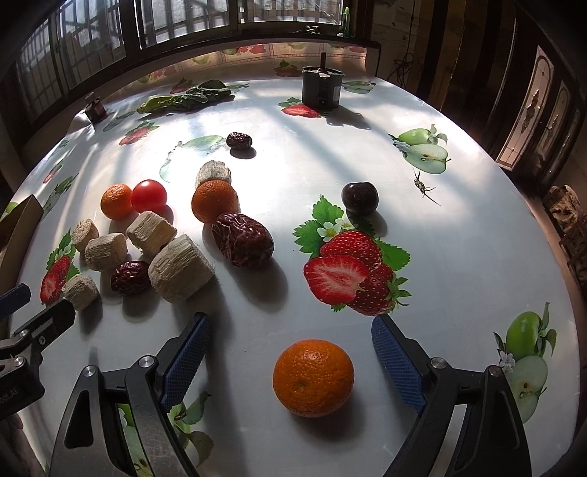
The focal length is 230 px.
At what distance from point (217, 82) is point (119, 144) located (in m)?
0.20

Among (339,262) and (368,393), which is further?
(339,262)

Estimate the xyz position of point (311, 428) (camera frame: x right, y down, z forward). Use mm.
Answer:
(11, 87, 87)

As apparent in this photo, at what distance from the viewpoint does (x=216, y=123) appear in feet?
0.83

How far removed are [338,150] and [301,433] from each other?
0.23m

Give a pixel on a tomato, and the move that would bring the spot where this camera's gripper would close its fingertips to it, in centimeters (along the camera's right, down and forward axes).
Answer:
(148, 195), offset (-11.1, -8.1, 1.6)

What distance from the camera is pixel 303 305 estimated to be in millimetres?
124

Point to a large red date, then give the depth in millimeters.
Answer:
(242, 240), 118 millimeters

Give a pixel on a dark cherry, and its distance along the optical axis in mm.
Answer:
(360, 197), 145 mm

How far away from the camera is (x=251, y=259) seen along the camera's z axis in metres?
0.12

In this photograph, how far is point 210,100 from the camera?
0.30 m

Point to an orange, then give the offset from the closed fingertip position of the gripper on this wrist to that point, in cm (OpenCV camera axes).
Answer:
(313,378), offset (0.8, 1.1, -5.2)

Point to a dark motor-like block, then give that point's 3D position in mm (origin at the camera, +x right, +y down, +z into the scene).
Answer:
[323,87], at (47, -231, 250)

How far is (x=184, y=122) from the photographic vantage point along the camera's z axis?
10.31 inches

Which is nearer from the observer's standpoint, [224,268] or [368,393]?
[368,393]

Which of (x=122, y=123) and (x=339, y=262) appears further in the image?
(x=122, y=123)

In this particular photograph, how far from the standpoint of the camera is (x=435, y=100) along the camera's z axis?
0.79 metres

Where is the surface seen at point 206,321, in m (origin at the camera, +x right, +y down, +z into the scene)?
(-0.043, 0.035, 0.105)

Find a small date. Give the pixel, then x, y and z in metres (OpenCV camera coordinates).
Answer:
(130,277), at (-0.098, 0.015, 0.113)

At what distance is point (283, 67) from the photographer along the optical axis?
41.2 centimetres

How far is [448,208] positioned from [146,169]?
311 millimetres

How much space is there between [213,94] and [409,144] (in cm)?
31.2

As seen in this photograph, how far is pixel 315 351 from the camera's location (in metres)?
0.09
